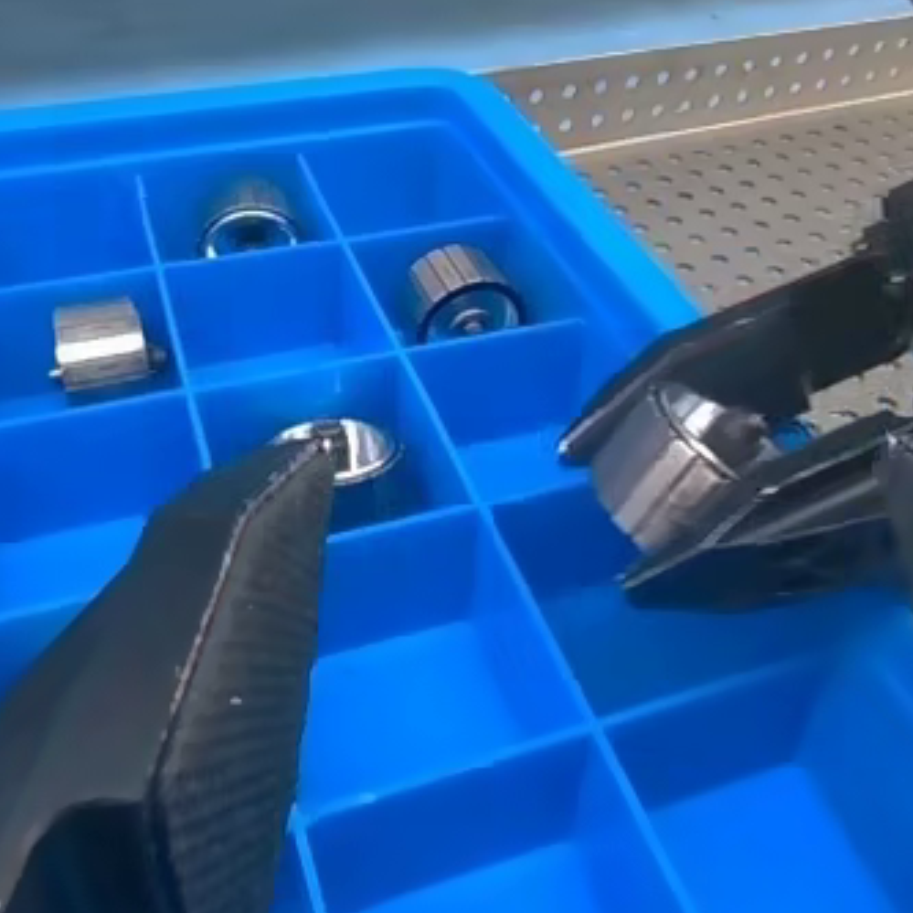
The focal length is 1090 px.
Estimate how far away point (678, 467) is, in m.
0.188
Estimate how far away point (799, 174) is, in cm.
44.4
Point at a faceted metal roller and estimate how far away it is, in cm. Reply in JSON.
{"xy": [459, 297], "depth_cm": 29.6}
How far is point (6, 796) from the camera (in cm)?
6.2
